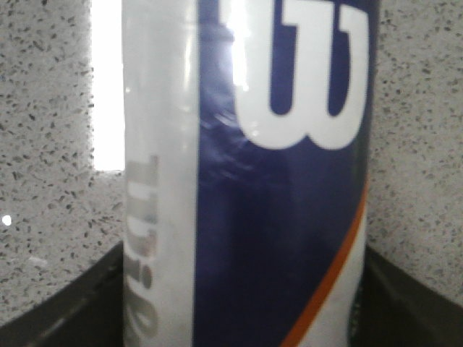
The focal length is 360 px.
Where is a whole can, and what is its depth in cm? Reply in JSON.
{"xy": [248, 97], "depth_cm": 7.4}
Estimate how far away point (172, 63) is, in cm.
7.5
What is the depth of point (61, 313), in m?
0.074
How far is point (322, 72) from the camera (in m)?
0.076
